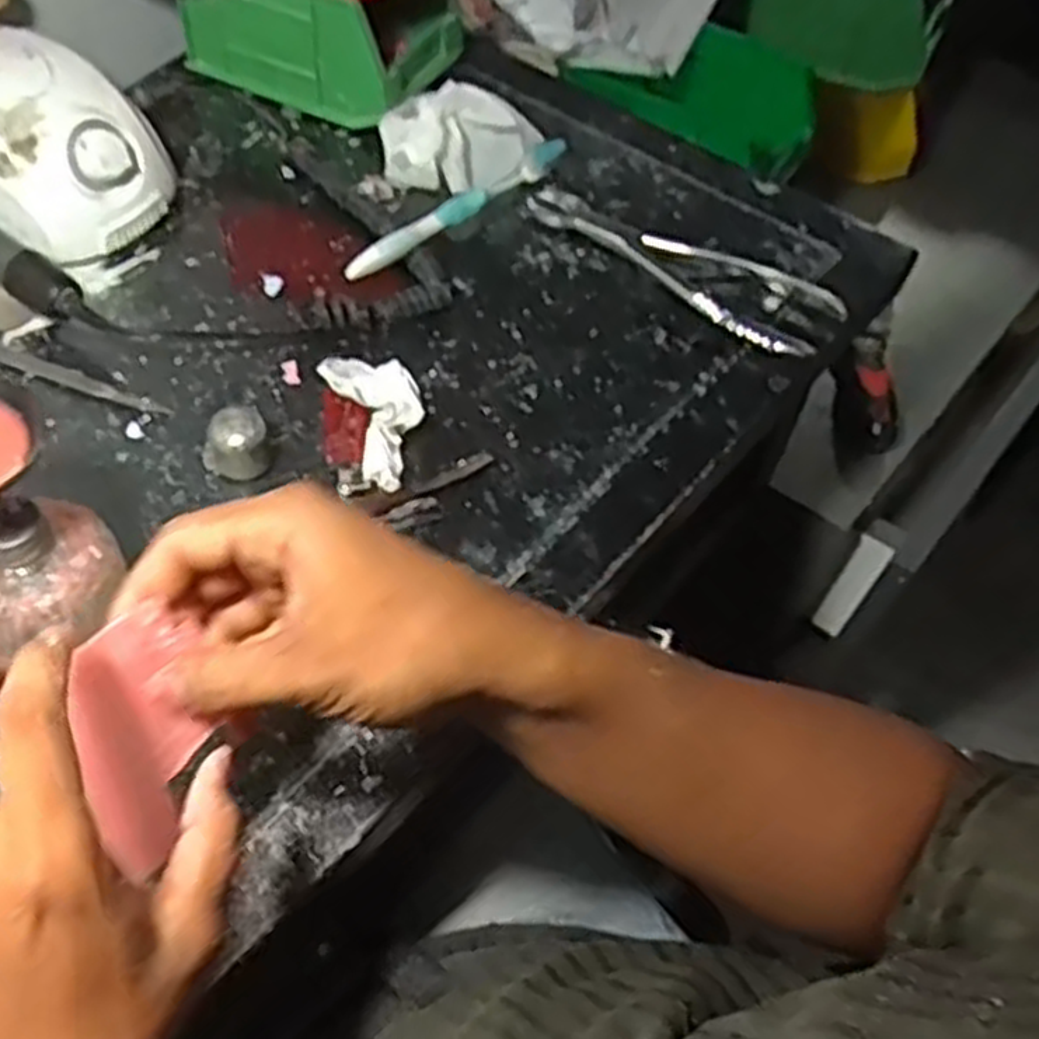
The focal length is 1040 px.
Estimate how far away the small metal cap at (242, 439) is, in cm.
53.3
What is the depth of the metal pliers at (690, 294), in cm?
61.3
